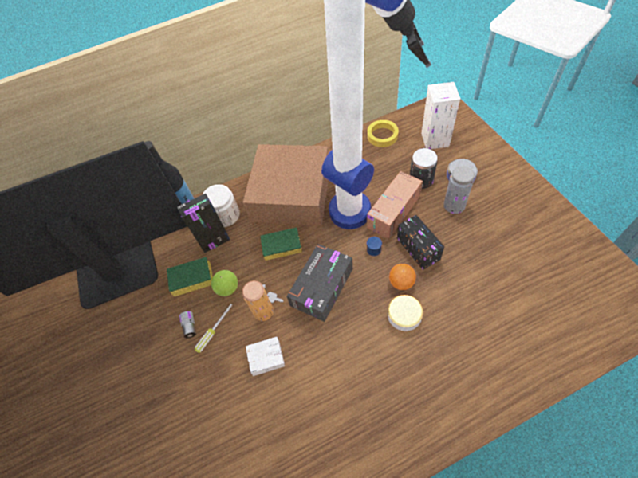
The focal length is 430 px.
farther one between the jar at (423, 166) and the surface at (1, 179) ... The surface at (1, 179)
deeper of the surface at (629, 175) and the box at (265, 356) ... The surface at (629, 175)
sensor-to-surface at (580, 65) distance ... 236.6 centimeters
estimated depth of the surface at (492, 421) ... 93.7 centimeters
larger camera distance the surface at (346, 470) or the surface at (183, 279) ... The surface at (183, 279)
